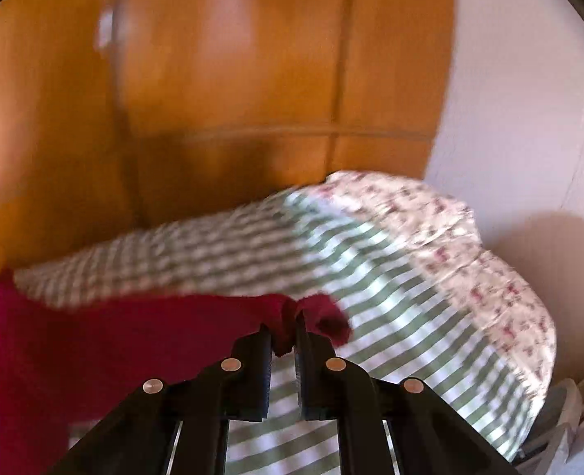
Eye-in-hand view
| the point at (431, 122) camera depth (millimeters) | 632 |
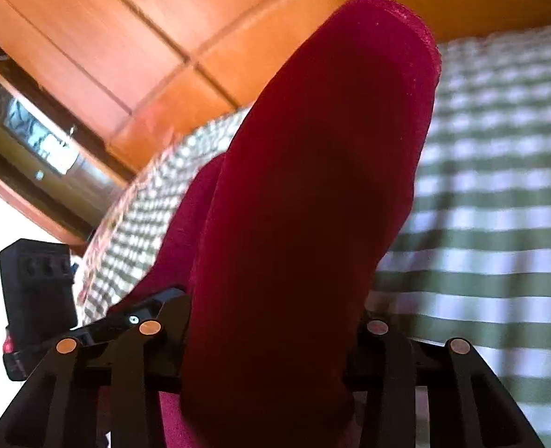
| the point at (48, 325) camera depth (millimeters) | 135 |
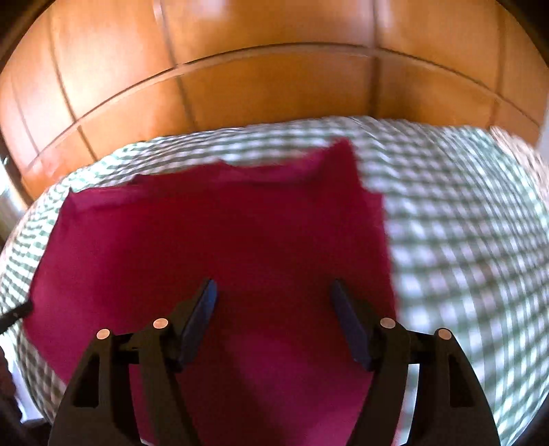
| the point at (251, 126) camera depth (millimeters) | 363 |
